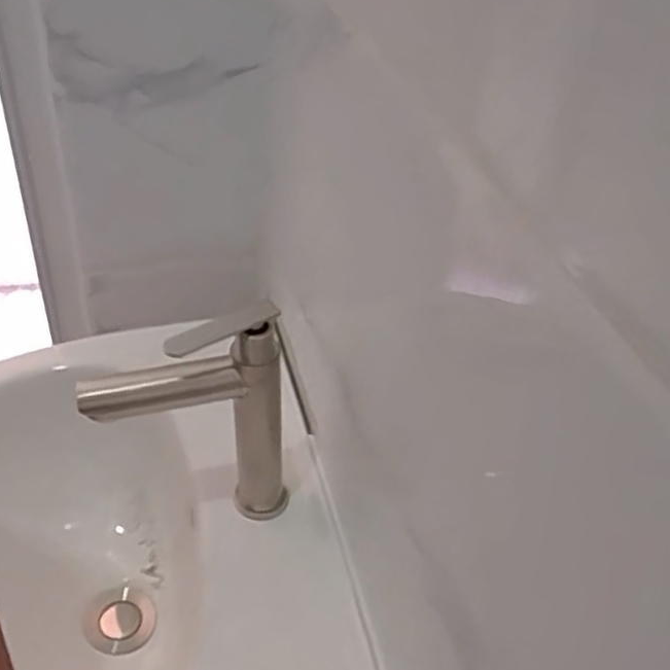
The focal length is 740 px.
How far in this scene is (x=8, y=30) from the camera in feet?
1.888

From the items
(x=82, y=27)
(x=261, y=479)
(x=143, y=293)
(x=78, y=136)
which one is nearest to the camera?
(x=261, y=479)

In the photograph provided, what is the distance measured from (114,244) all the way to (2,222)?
1.339 m

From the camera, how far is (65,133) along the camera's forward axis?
618mm

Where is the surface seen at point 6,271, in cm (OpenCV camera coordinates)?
(-86.4, -16.8, 189.3)

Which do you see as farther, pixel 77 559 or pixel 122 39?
pixel 77 559

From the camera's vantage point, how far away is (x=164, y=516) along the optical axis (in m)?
0.653

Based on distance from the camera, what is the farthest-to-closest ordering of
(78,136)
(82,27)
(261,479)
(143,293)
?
(143,293), (78,136), (82,27), (261,479)

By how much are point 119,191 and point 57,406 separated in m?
0.200

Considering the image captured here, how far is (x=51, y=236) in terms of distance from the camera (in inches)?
27.43

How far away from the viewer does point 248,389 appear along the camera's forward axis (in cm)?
45.8

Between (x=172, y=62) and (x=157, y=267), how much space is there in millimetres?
189

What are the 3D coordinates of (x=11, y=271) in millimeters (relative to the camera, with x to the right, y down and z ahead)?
(-851, -168, 1894)

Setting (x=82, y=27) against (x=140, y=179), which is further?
(x=140, y=179)

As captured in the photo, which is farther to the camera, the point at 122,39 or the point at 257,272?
the point at 257,272

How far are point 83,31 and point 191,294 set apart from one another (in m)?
0.247

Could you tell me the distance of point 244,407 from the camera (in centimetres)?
46.7

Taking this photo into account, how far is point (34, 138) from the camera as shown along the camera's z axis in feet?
2.064

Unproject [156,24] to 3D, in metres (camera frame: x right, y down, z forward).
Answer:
(-0.142, -0.247, 0.581)

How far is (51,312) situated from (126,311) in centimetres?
9.0

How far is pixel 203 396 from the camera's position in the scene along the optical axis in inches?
17.88

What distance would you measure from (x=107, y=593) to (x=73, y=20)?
466 mm

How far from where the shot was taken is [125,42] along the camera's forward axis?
581 millimetres
